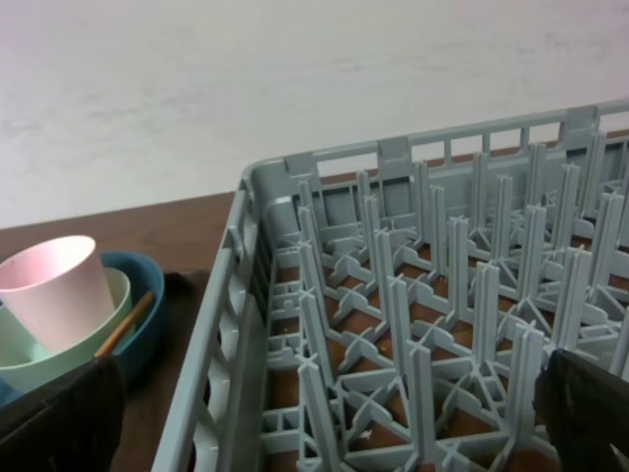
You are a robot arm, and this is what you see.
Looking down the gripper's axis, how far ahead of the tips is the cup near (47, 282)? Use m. 0.188 m.
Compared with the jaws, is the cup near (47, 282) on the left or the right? Left.
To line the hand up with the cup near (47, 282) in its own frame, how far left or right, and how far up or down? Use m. Left by 0.200 m; down by 0.086 m.
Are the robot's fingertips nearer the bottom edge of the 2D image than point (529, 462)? No.
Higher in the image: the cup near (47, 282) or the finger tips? The cup near (47, 282).
